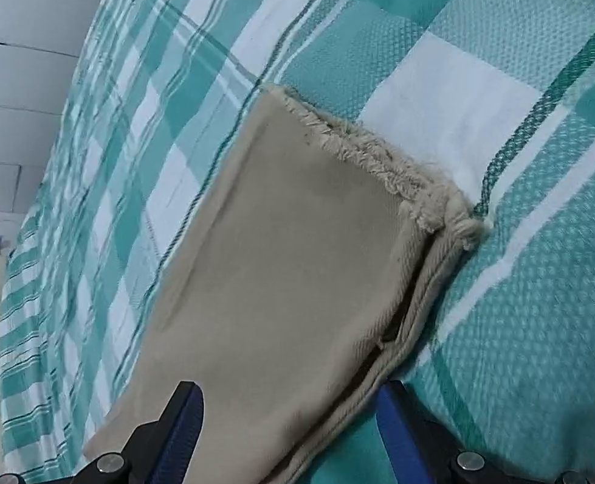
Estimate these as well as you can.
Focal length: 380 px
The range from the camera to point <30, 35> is 156 centimetres.
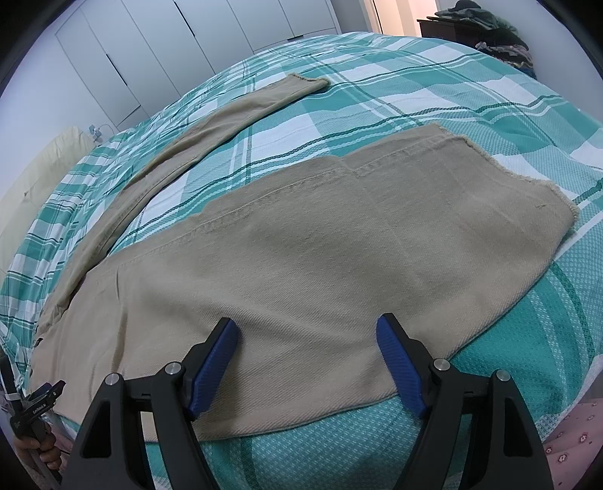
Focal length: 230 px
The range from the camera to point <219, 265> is 15 centimetres.
